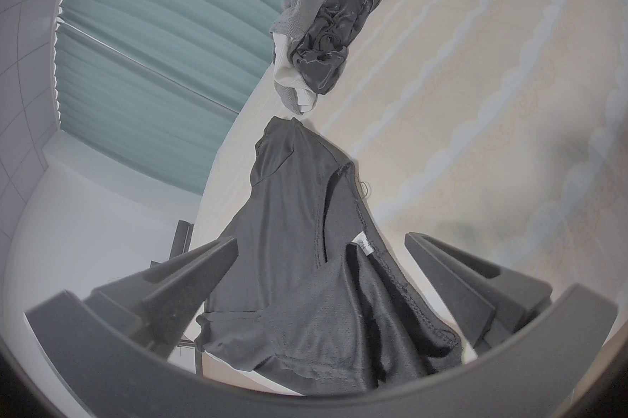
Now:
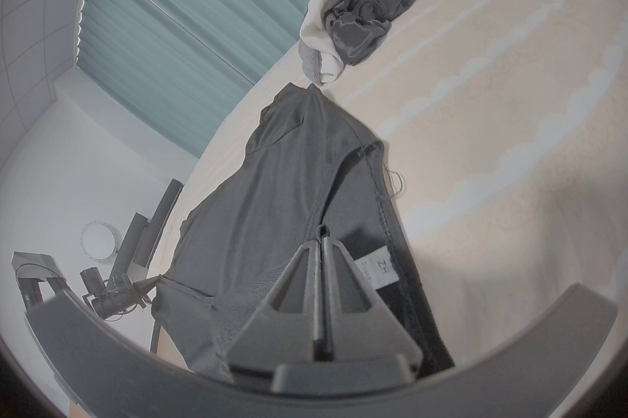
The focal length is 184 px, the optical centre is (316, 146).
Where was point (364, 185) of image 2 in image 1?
[346, 194]
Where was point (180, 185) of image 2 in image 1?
[189, 224]
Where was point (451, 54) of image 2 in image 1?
[393, 79]
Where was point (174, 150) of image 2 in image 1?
[174, 192]
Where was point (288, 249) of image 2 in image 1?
[305, 251]
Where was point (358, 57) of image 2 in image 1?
[326, 87]
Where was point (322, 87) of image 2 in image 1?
[302, 117]
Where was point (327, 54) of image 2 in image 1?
[300, 89]
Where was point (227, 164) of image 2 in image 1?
[234, 196]
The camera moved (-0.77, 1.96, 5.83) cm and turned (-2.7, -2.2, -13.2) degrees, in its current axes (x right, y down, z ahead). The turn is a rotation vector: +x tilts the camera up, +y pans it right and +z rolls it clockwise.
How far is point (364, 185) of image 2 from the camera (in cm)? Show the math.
Same point in image 1: (346, 194)
Lens distortion: small
With the camera's turn undone = (346, 194) rotated by (2.7, 2.2, 13.2) degrees = (342, 191)
Shift in x = 342 - 364 = -22 px
Pixels from centre = 342 - 316 = 26 px
Depth = (focal length * move right - pixels from centre * move ahead) / shift = (184 * (-0.77) - 26 * 5.83) / (-22) = (-141.68 - 151.58) / (-22) = -293.26 / (-22) = 13.3 cm
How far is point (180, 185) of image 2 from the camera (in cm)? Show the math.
Same point in image 1: (189, 224)
Lens distortion: too large to triangulate
Depth by eye ~ 210.5 cm
